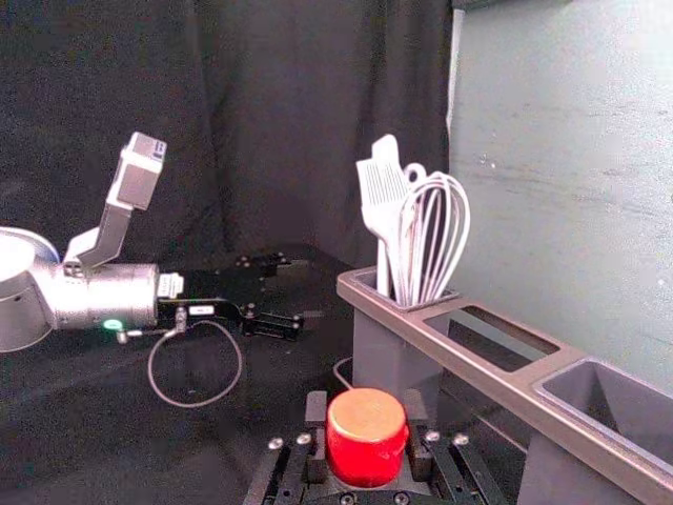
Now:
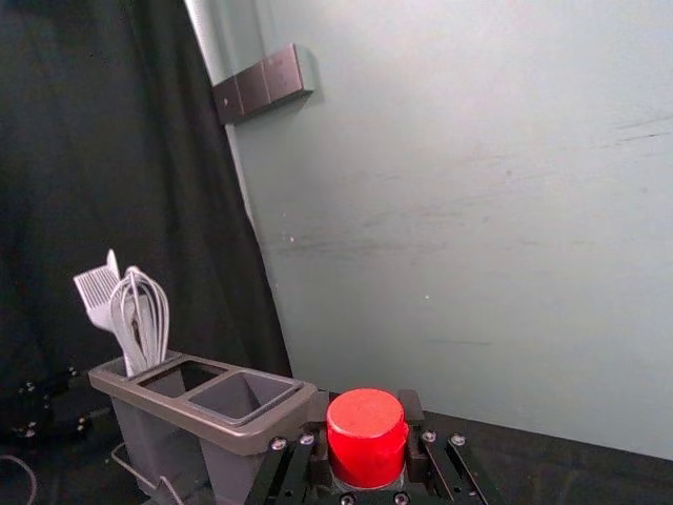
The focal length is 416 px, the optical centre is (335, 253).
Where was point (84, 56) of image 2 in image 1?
out of view
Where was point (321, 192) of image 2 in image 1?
[555, 117]
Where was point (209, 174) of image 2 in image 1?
[420, 68]
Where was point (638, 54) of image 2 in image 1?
out of view
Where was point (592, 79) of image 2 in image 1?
out of view
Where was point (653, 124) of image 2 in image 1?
out of view
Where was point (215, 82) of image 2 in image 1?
out of view
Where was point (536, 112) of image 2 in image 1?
out of view
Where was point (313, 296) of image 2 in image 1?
[495, 236]
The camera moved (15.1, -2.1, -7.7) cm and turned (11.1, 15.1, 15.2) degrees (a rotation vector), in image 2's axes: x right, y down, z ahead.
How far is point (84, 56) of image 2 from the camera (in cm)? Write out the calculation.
In image 1: out of view, so can't triangulate
Estimated depth ~ 76.1 cm
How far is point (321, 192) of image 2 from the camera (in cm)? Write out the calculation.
In image 1: (555, 117)
Lens distortion: small
With the camera's turn undone = (555, 117) rotated by (-11.1, -15.1, -15.2) degrees = (397, 177)
Disparity in x = 397 - 321 = 76 px
Pixels from centre = 397 - 335 = 62 px
Depth = (focal length * move right - pixels from centre * move ahead) / disparity = (416 * 15.1 - 62 * (-7.7)) / 76 = (6281.6 - (-477.4)) / 76 = 6759 / 76 = 88.9 cm
